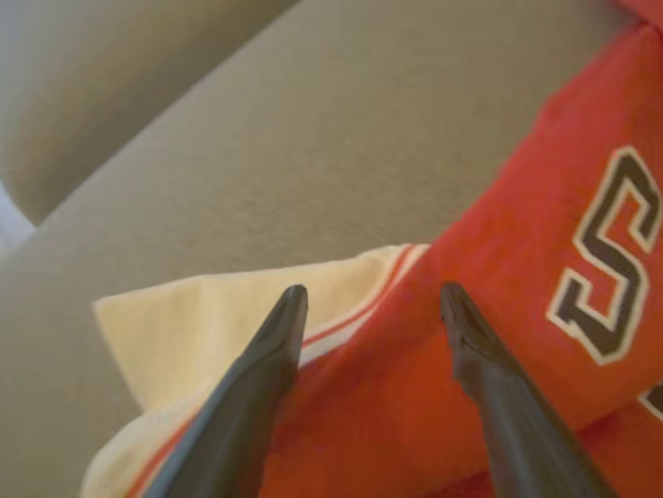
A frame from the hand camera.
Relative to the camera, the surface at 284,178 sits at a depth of 18 cm.
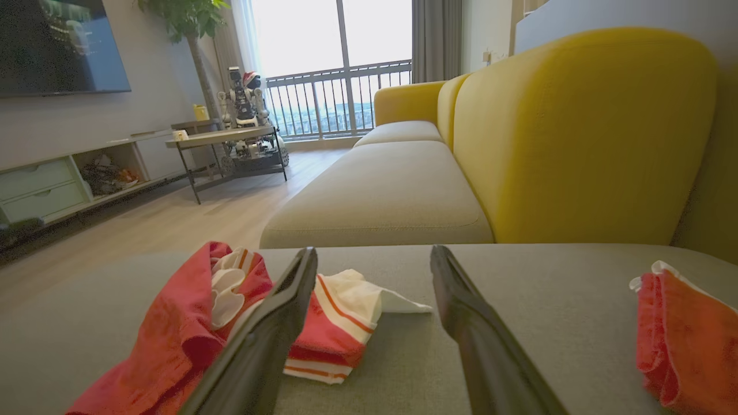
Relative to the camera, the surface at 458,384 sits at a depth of 22 cm.
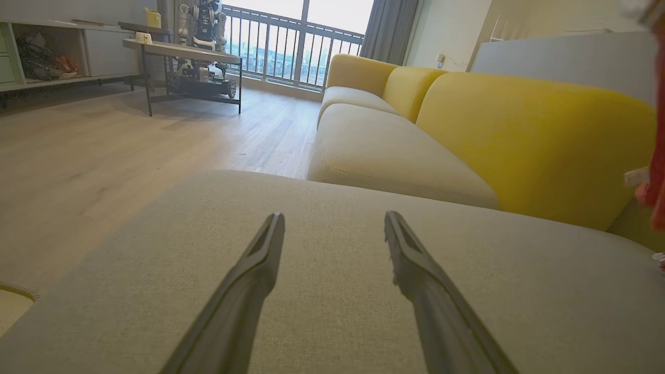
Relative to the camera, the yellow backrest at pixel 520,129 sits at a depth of 72 cm.
